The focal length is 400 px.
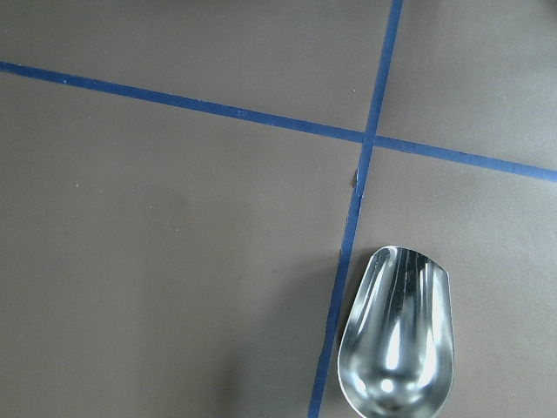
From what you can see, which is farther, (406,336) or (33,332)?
(33,332)

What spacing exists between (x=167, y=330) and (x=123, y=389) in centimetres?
6.8

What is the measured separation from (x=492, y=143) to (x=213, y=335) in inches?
12.21

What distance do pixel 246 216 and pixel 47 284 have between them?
0.20 meters

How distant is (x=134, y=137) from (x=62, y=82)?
8.5 cm

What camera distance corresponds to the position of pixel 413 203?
368mm

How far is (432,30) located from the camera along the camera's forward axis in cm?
36.9

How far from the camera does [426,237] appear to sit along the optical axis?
0.37 m

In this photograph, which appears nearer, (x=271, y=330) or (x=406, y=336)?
(x=406, y=336)

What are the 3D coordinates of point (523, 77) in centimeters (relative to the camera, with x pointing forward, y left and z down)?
(36.8, -22.4, -11.9)

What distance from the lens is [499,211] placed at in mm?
368

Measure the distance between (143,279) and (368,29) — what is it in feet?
1.02

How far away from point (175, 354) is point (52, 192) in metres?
0.19

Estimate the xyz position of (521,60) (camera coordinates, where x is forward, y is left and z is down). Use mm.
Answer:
(368, -222, -135)

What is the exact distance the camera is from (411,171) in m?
0.37

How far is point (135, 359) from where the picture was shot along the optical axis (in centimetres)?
37.0

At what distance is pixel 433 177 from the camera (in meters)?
0.37

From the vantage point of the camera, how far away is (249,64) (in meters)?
0.37

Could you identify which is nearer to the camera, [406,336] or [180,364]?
[406,336]

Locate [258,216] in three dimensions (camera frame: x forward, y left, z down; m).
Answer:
(0.370, 0.020, 0.008)

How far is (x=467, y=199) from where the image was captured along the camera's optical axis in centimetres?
36.8
